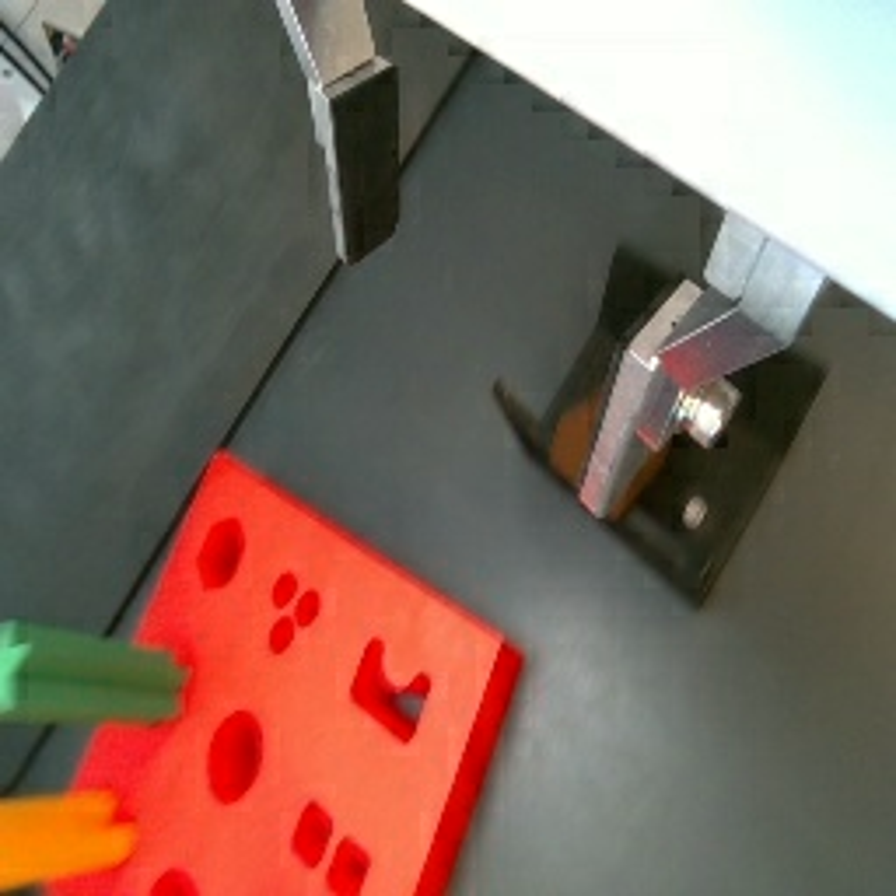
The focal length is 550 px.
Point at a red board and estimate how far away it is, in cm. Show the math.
Location: (337, 729)
Edge pixels: (187, 694), (471, 815)
Span in pixels = √((471 - 187)² + (815 - 694)²) = 309 px
Real span ≈ 18.1 cm
Depth = focal length × real span / span in pixels = 550 × 18.1 / 309 = 32.2 cm
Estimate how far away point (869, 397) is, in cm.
28.5
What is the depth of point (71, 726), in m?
0.43
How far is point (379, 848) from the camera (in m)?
0.27
